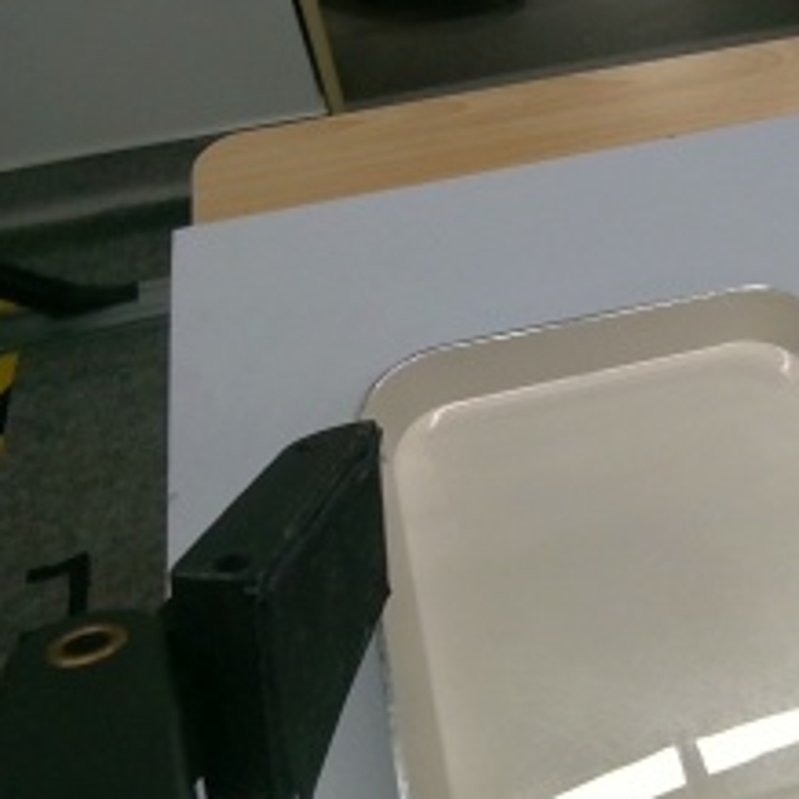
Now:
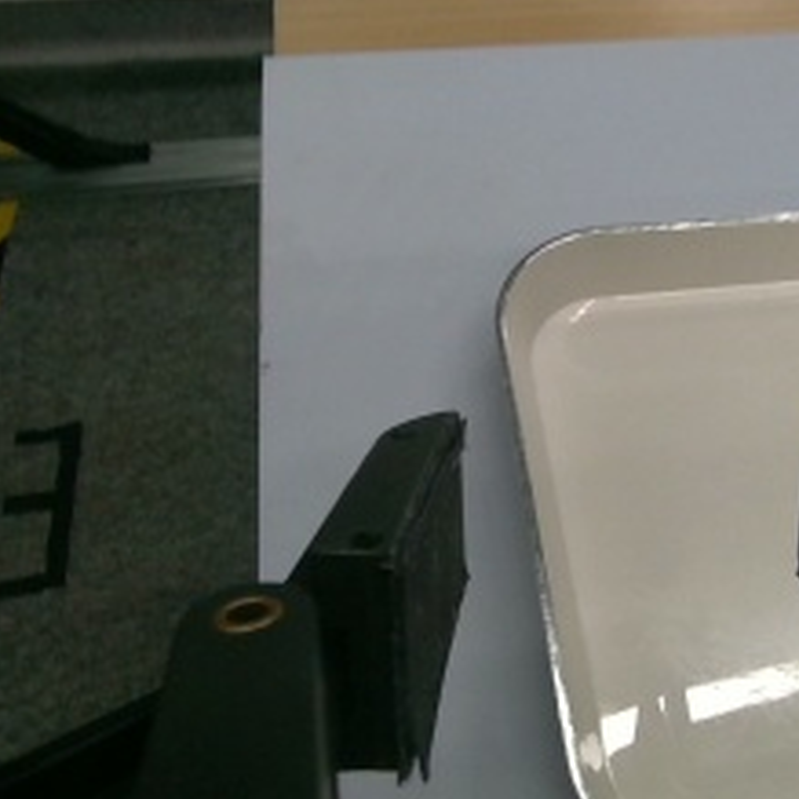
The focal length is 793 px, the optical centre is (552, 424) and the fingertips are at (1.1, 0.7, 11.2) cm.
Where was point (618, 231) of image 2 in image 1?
[456, 347]
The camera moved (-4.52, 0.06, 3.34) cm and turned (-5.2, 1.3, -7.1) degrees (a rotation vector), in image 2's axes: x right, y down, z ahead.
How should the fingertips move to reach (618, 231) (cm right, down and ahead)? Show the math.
Match in image 1: (456, 347)
Lens distortion: small
With the camera's turn undone = (456, 347) rotated by (5.2, -1.3, 7.1) degrees = (451, 261)
Shift in x = 451 - 618 = -167 px
Pixels from centre = 451 - 552 = -101 px
Depth = (focal length · move right - pixels from centre · move ahead) / shift = (793 · (-4.52) - (-101) · 3.34) / (-167) = (-3584.36 - (-337.34)) / (-167) = -3247.02 / (-167) = 19.4 cm
Right of the camera = (x - centre x) · depth / focal length = (618 - 552) · 19.4 / 793 = 1.6 cm
Down from the camera = (y - centre y) · depth / focal length = (231 - 424) · 19.4 / 793 = -4.7 cm
Offset = (right, down, depth) - fingertips = (1.6, -4.7, 19.4) - (1.1, 0.7, 11.2) = (0.5, -5.4, 8.2) cm
Between the fingers? no
